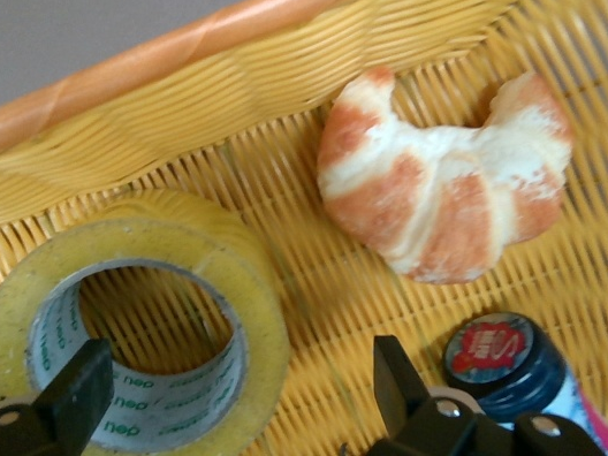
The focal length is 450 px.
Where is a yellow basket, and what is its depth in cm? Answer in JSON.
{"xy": [213, 109], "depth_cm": 16.5}
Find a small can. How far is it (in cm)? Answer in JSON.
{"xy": [502, 358], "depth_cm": 18.8}
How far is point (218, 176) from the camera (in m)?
0.203
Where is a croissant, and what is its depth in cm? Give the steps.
Position in the image: (435, 197)
Edge pixels: (318, 171), (565, 181)
Span in the image = sqrt((565 - 318)^2 + (181 - 171)^2) = 247 px
Real span ≈ 9.1 cm
Depth = focal length * real span / span in the image = 450 * 9.1 / 247 = 16.6 cm
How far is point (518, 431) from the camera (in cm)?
9.7
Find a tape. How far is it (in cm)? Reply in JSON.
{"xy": [210, 409], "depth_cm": 18.2}
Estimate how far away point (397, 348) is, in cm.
13.8
